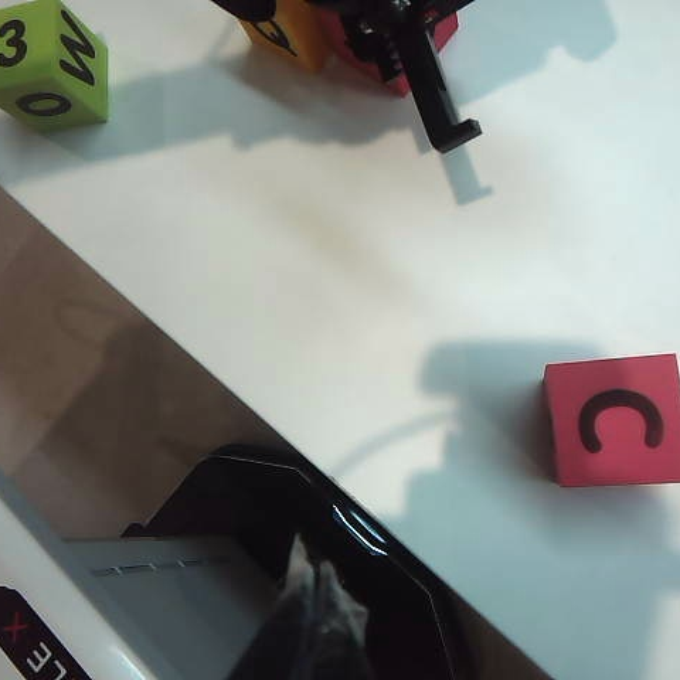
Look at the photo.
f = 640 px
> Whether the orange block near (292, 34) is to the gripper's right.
no
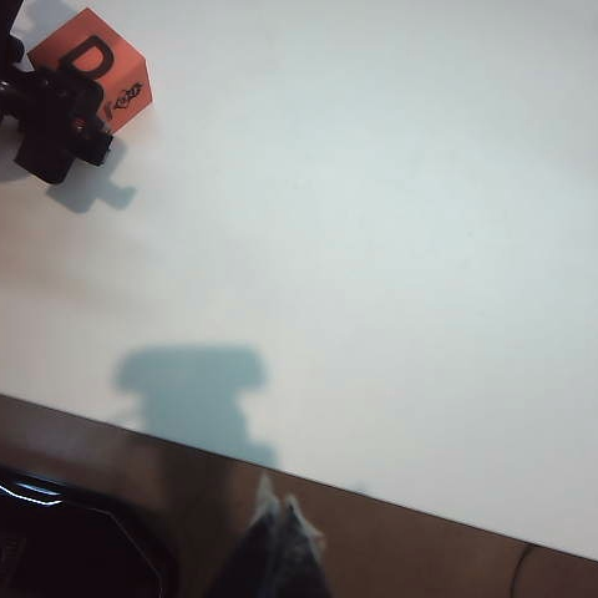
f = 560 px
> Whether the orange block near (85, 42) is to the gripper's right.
no
